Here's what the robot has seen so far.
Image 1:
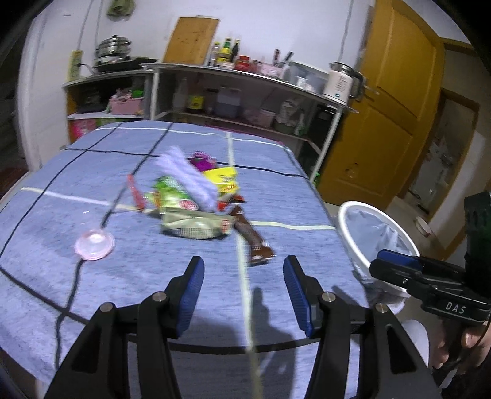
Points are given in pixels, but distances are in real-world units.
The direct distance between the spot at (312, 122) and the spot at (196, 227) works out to 133cm.
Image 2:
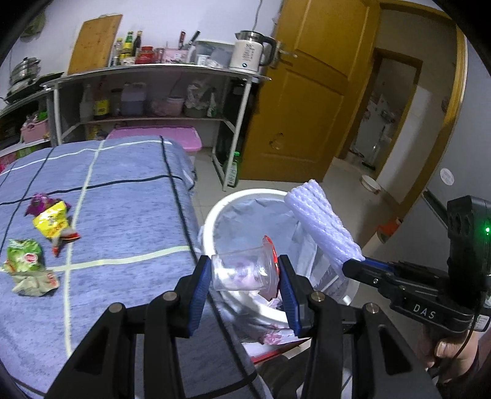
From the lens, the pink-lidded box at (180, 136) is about 94cm away.
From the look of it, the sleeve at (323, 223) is 17cm from the camera.
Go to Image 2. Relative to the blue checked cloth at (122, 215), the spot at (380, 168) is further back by 174cm.
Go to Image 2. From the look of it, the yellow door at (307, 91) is 99cm from the camera.
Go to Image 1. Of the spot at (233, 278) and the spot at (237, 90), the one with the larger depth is the spot at (237, 90).
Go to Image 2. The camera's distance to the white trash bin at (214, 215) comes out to 26cm.
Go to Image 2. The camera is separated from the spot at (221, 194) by 117cm.
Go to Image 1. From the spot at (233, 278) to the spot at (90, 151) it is 39cm.
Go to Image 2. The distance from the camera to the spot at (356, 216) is 137cm.
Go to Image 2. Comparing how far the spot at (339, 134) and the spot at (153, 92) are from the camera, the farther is the spot at (339, 134).
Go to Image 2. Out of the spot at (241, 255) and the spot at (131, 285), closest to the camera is the spot at (241, 255).
